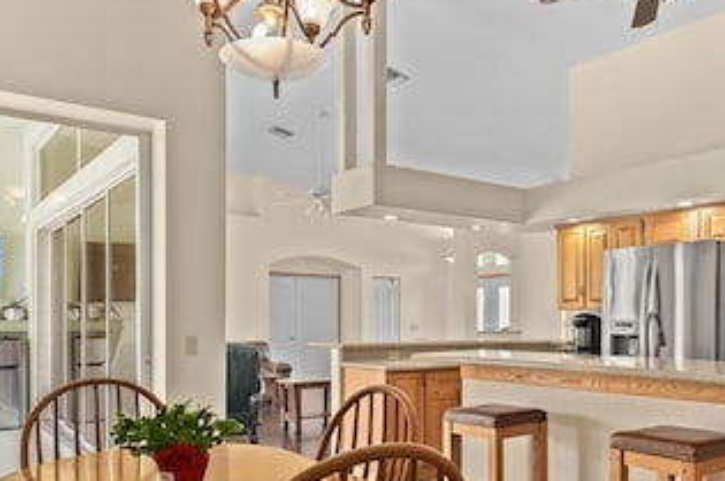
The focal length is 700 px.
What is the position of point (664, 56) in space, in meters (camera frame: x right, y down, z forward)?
(2.30, -1.38, 5.32)

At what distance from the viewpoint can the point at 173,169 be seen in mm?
3812

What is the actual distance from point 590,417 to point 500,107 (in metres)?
4.21

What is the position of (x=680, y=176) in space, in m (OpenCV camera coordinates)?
(2.23, -0.44, 4.78)

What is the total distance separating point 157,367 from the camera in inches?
145

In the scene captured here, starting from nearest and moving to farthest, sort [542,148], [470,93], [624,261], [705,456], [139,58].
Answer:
[705,456] → [139,58] → [624,261] → [470,93] → [542,148]

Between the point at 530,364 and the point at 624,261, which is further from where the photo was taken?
the point at 624,261

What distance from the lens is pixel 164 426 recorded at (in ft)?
5.55

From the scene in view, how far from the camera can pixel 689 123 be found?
5.11 meters

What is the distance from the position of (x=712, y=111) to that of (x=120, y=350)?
4265 millimetres

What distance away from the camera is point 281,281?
10.4m

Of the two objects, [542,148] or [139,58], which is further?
[542,148]

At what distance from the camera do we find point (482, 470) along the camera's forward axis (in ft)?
11.6

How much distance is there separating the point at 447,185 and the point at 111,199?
237 cm

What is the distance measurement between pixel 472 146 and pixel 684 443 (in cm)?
599

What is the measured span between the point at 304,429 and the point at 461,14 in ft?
16.4

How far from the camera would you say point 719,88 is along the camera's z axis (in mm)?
4937

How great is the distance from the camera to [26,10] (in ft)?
11.6

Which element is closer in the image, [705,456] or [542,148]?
[705,456]

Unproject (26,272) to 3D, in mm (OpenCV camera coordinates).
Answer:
(-2874, 320, 6447)

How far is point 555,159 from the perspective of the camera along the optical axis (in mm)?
8547

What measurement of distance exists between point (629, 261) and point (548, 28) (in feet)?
5.76

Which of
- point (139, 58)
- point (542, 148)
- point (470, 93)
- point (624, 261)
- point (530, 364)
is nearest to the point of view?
point (530, 364)
